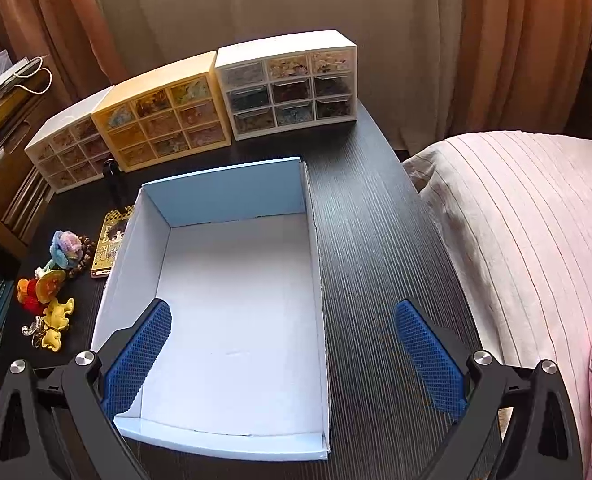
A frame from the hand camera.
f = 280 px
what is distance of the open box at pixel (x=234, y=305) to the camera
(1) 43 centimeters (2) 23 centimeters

(2) 23 centimeters

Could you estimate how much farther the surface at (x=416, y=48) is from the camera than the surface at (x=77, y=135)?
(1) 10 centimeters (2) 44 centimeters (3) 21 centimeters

(2) 44 centimeters

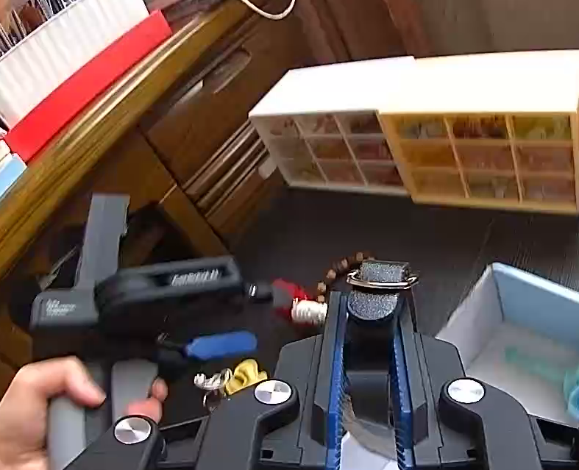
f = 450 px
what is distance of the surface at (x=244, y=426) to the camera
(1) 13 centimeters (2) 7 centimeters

(2) 7 centimeters

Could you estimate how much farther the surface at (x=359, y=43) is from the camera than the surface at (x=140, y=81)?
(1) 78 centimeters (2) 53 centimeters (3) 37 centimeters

(3) 37 centimeters

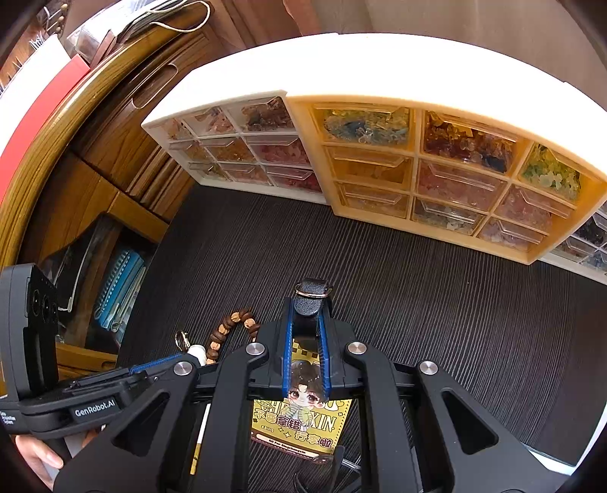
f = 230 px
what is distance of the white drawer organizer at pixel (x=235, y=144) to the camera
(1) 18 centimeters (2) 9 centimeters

(1) 18 centimeters

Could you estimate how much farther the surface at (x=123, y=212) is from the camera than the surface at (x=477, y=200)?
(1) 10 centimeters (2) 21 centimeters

(2) 21 centimeters

